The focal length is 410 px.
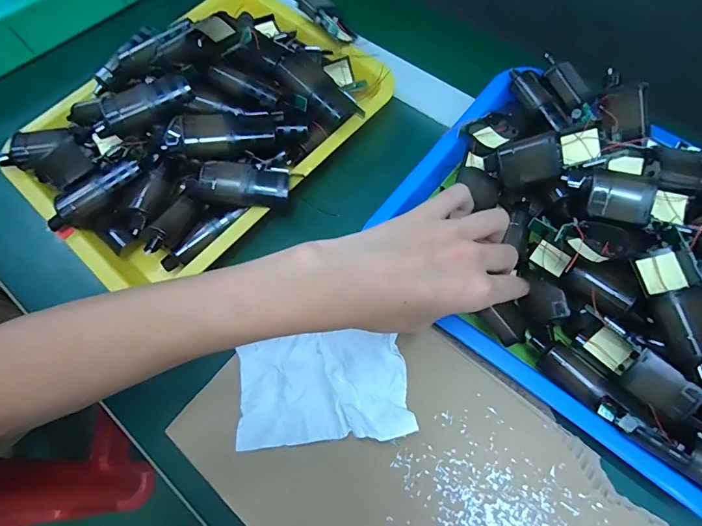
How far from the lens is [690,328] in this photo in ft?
0.812

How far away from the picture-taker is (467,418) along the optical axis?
12.11 inches

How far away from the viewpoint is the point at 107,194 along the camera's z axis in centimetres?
37.7

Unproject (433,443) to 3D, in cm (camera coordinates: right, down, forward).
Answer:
(6.2, 13.4, 30.4)

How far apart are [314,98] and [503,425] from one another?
0.317 metres

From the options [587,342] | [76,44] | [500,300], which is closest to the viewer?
[500,300]

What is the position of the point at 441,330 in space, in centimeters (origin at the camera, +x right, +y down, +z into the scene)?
(7.4, 5.5, 33.3)

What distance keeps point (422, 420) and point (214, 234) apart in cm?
23.6

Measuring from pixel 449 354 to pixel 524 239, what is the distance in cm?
11.2

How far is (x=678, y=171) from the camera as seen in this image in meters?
0.291

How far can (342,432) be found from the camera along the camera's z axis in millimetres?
307

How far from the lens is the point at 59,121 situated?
446mm

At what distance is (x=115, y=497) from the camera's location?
960mm

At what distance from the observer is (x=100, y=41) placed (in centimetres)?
55.0

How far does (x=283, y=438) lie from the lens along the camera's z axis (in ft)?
1.026

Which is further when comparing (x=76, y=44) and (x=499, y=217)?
(x=76, y=44)

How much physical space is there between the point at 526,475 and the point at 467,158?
0.831 ft

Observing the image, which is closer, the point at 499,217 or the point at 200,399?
the point at 499,217

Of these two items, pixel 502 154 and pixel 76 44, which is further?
pixel 76 44

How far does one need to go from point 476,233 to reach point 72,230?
0.347 meters

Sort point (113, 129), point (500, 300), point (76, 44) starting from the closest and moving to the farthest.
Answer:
1. point (500, 300)
2. point (113, 129)
3. point (76, 44)

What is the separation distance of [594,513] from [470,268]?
19.7 cm

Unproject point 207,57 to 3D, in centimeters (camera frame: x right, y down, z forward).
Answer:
(-13.1, -19.0, 38.7)
